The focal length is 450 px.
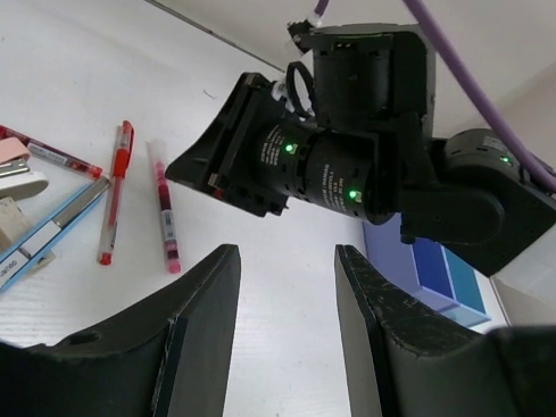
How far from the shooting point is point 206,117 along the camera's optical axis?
20.34 inches

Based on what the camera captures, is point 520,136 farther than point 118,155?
Yes

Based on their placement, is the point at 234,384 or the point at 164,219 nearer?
the point at 234,384

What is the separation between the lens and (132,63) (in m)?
0.48

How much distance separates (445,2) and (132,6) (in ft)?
1.44

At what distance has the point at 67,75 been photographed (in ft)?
1.38

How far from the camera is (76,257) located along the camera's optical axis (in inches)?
13.51

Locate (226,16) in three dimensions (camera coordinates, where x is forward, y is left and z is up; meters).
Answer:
(0.621, 0.071, 0.268)

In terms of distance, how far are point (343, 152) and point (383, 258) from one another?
0.32 metres

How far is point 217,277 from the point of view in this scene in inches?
4.46

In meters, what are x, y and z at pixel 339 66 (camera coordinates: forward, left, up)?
(0.241, -0.034, 0.078)

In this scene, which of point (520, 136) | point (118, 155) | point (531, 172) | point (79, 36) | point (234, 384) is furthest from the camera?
point (520, 136)

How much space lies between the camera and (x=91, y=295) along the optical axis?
33.6cm

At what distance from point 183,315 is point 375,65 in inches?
7.47

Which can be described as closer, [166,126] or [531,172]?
[531,172]

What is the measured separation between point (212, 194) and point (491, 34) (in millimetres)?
609

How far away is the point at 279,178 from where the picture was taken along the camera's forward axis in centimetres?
31.0

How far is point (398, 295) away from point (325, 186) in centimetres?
18.6

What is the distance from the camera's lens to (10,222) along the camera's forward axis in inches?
12.23

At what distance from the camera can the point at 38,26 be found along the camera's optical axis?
428mm

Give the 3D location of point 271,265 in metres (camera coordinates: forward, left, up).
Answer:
(0.467, 0.007, -0.059)

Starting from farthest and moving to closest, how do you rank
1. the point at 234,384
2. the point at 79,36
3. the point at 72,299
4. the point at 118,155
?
the point at 79,36 → the point at 118,155 → the point at 234,384 → the point at 72,299
